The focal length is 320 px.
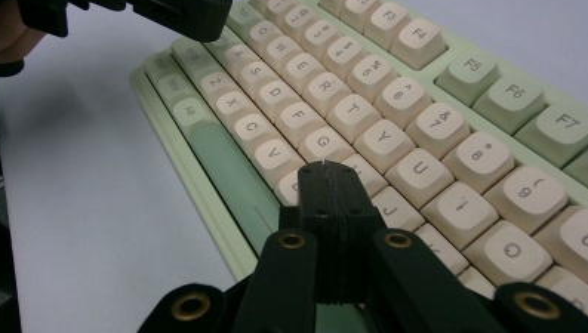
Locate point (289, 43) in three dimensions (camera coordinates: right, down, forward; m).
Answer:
(-0.002, -0.063, 0.166)

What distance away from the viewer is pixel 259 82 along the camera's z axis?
15.7 centimetres

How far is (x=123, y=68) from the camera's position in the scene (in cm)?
23.4

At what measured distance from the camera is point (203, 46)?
0.612 ft

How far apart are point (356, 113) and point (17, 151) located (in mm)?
218

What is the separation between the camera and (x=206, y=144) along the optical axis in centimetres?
14.6

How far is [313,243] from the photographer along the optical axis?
2.65 inches

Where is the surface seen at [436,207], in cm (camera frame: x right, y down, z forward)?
(4.8, 1.4, 10.9)

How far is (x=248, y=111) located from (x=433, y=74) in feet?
0.28

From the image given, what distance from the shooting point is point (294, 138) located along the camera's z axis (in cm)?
13.8

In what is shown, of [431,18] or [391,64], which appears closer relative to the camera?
[391,64]

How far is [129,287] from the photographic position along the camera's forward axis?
146 mm

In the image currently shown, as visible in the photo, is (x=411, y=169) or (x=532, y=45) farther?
(x=532, y=45)

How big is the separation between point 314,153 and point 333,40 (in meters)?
0.06

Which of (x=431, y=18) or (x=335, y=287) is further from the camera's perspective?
(x=431, y=18)

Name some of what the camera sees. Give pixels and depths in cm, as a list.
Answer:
- long green space bar (227, 173): 13.5 cm

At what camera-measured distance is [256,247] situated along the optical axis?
0.12m

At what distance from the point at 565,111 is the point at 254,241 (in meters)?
0.12
